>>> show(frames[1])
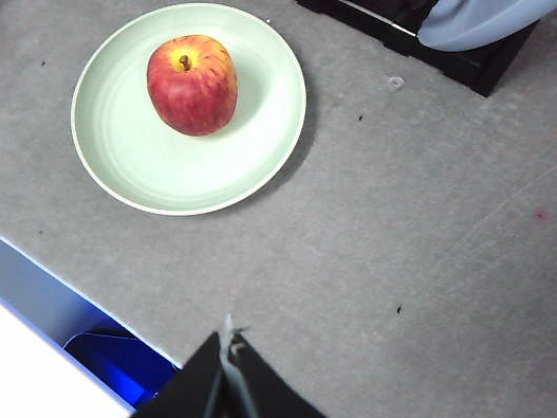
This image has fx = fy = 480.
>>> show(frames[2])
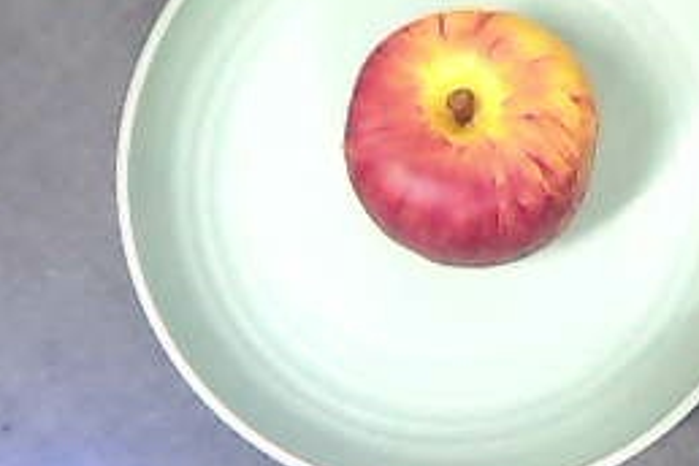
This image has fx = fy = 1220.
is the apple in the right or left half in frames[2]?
right
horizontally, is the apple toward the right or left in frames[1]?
left
